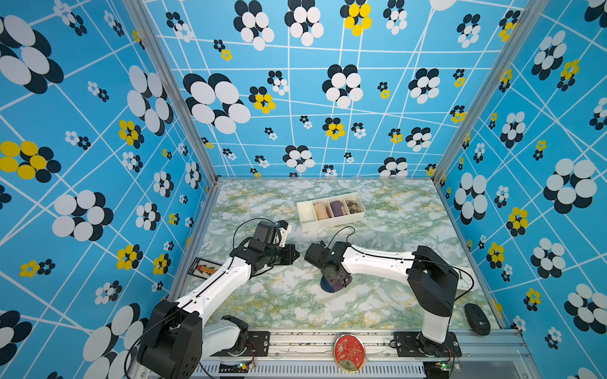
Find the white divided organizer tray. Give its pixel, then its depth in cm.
(319, 210), 102.2 cm
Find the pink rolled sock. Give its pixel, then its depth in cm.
(322, 213), 101.7 cm
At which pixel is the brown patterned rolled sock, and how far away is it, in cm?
(352, 205), 104.9 cm
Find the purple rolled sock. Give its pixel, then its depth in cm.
(336, 206), 104.8 cm
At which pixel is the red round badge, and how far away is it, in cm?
(349, 352), 70.6 cm
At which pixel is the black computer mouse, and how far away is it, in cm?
(477, 319), 77.6 cm
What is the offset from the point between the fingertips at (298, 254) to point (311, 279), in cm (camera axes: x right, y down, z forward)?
4.7, 10.9, 5.0
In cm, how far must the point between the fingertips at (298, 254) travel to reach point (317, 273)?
12.9
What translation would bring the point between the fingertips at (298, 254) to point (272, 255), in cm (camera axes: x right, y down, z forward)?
-7.3, -3.1, -13.2
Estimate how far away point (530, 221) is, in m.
0.735
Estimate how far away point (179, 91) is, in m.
0.901
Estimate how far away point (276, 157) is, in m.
1.169
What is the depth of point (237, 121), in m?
1.015
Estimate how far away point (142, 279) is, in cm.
75.5
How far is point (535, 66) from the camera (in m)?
0.715
